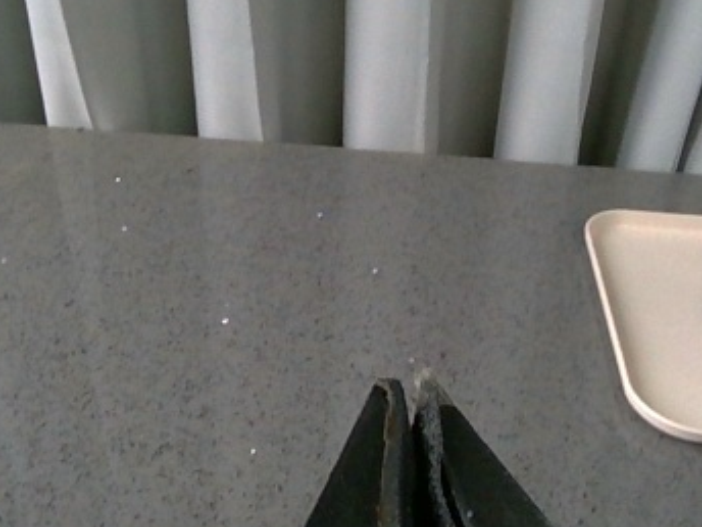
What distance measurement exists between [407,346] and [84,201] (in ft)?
0.935

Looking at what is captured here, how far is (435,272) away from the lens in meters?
0.544

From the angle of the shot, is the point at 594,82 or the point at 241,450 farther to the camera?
the point at 594,82

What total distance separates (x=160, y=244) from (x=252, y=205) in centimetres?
8.2

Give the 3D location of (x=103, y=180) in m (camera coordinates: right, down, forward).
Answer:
(-0.196, -0.065, 0.636)

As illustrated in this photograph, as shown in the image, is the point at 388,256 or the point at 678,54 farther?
the point at 678,54

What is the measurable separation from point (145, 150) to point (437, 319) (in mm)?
319

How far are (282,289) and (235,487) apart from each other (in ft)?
0.534

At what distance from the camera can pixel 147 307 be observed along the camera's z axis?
50.3 centimetres

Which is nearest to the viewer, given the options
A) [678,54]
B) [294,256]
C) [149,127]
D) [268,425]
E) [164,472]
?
[164,472]

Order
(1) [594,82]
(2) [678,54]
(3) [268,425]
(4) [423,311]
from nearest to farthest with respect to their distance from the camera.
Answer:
(3) [268,425], (4) [423,311], (2) [678,54], (1) [594,82]

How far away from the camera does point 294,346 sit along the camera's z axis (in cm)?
47.6

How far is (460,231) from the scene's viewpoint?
0.592m

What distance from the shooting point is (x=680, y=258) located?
57.0 centimetres

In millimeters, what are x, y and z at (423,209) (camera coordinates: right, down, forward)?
(54, -41, 616)

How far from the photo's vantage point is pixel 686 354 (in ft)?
1.589

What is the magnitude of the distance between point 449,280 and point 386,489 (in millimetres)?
464

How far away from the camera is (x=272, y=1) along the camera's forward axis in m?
0.634

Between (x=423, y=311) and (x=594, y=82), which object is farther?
(x=594, y=82)

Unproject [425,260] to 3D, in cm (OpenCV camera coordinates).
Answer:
(5.1, -0.2, 55.8)

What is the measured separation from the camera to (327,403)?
43.8 cm

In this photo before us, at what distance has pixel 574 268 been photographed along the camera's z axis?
0.555 meters
